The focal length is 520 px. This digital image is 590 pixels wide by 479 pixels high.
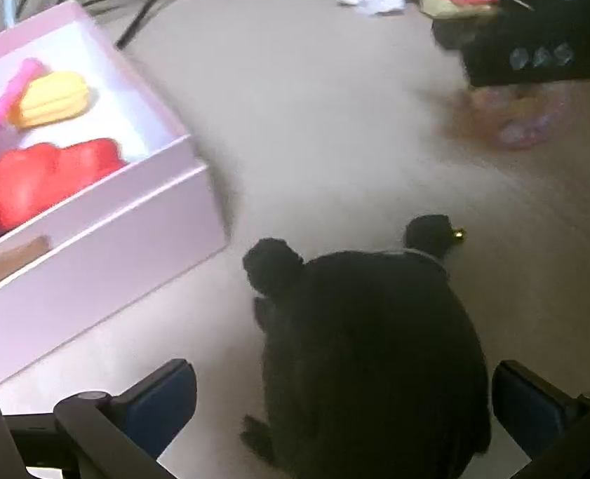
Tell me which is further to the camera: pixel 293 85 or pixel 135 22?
pixel 135 22

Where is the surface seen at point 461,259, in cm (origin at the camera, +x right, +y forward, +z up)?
(7.6, 23.4, -0.9)

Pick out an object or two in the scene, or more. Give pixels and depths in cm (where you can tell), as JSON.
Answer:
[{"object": "pink box", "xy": [59, 282], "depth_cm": 19.8}, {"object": "red toy", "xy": [53, 168], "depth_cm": 22.8}, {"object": "black plush toy", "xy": [372, 373]}, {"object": "yellow toy", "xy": [49, 102], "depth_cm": 30.4}]

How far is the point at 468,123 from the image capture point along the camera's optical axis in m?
0.293

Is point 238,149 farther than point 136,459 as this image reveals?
Yes

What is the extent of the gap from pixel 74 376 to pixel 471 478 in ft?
0.551

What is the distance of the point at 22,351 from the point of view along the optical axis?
0.679 ft

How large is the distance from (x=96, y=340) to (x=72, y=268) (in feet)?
0.133

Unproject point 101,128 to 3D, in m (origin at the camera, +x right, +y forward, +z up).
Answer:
(-0.122, 0.308, 0.068)

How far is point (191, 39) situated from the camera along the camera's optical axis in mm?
378

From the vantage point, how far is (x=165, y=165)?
19.8 centimetres

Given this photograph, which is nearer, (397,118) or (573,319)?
(573,319)

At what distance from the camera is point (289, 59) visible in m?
0.349

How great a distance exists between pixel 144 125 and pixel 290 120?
9.0 centimetres

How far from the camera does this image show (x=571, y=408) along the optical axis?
0.088 metres

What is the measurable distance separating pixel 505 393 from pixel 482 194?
163 mm

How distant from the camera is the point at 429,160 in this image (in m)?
0.277

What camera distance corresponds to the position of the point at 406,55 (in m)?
0.344
